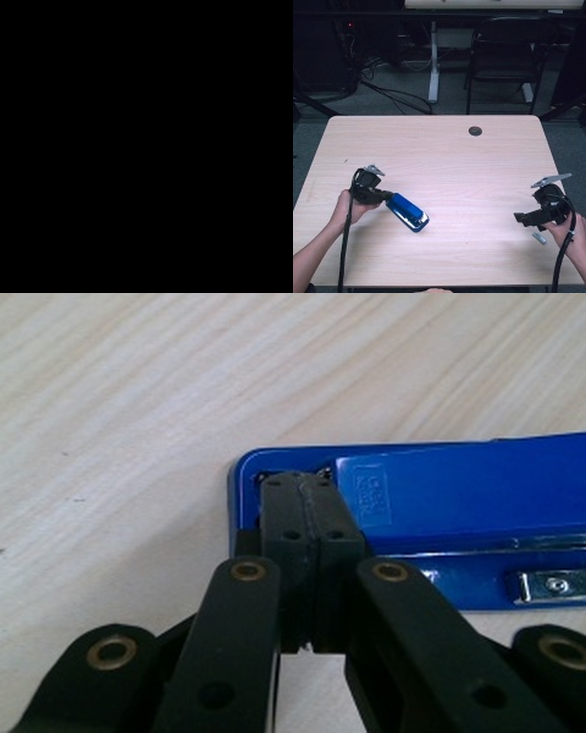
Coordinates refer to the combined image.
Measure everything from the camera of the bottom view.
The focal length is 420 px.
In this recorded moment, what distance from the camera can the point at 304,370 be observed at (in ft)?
0.49

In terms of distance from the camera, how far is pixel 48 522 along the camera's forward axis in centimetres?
11.8

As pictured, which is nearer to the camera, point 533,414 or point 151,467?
point 151,467

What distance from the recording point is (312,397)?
14.9 cm

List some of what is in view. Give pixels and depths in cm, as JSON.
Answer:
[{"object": "blue stapler", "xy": [476, 503], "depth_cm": 11.1}]

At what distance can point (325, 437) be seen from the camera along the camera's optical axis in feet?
0.48

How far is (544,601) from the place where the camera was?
5.28 inches

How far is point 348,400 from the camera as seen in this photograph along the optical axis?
15.1 centimetres

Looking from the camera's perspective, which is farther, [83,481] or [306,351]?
[306,351]

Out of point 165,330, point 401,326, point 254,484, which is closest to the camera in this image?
point 254,484

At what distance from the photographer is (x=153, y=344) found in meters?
0.14

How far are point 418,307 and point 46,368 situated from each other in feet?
0.47

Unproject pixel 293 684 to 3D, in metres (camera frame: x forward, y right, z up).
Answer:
(0.123, 0.000, -0.051)

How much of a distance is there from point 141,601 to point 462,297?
173mm

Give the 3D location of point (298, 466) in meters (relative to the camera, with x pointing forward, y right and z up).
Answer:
(0.124, 0.001, 0.014)

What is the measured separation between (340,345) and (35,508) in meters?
0.12

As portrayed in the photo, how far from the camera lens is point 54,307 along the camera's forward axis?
13.5 cm

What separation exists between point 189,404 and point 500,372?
124mm
